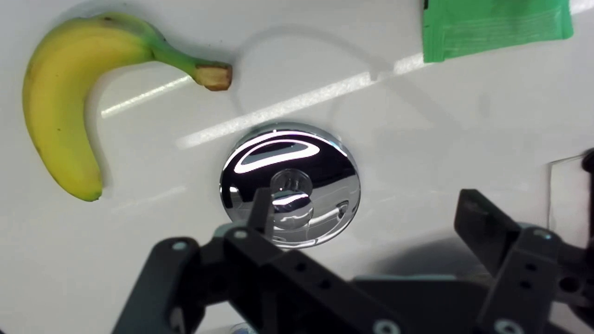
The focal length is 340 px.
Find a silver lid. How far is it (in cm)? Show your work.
Position in the image: (287, 158)
Opposite edges: (233, 151), (352, 217)
Apparent span = sqrt((352 - 233)^2 + (217 - 151)^2) = 136 px
Physical span ≈ 12.4 cm
Depth = focal length * physical span / apparent span = 340 * 12.4 / 136 = 31.0 cm
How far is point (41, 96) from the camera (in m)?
0.254
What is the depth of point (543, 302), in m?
0.079
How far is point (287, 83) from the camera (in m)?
0.276
